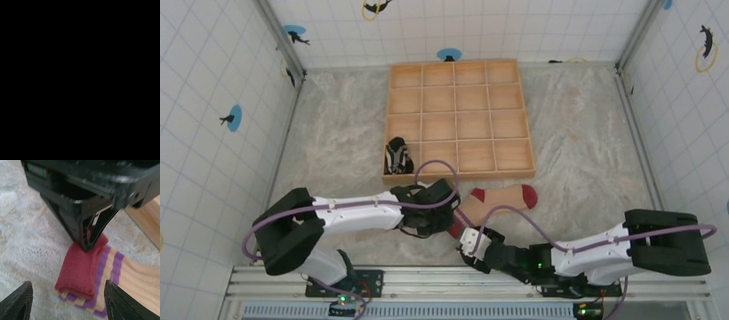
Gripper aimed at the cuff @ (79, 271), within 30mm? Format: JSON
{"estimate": true}
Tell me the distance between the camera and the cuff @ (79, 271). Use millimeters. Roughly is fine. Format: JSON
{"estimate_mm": 132}
